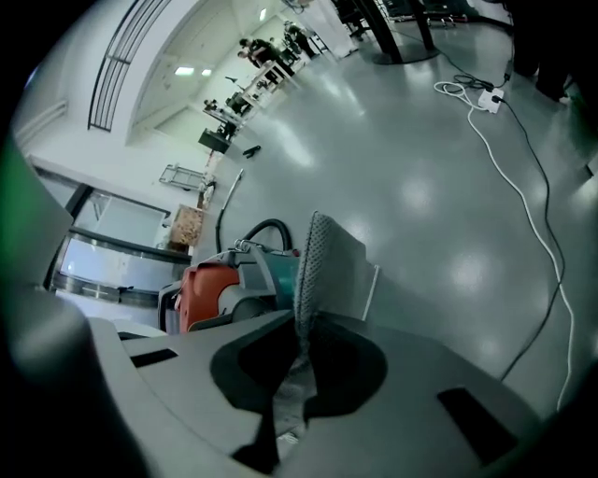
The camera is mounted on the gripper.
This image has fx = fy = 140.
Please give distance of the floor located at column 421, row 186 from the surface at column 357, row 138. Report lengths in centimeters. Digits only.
39.2

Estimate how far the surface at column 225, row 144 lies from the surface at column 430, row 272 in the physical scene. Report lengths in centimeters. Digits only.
558.6

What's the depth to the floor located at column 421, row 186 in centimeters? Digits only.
37.0

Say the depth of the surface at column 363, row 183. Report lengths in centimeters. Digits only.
51.2

